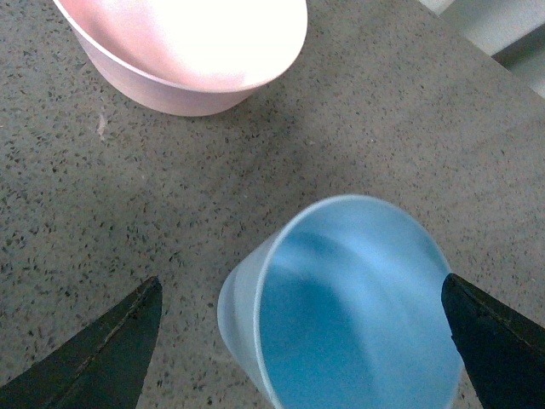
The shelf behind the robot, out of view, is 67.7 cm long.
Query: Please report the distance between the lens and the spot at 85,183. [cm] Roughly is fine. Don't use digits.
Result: Fifteen centimetres
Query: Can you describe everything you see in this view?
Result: A light blue cup sits between my two dark gripper fingers, with its open top facing me. Beyond it is a pale pink cup or bowl, partly cut off by the edge of the view. Both are on a speckled greyish-brown surface, and something whitish shows in the far right corner.
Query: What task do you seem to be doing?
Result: Probably picking up or placing a blue cup
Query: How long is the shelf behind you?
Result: 67.7 cm
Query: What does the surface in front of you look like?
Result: Greyish-brown with pale speckles
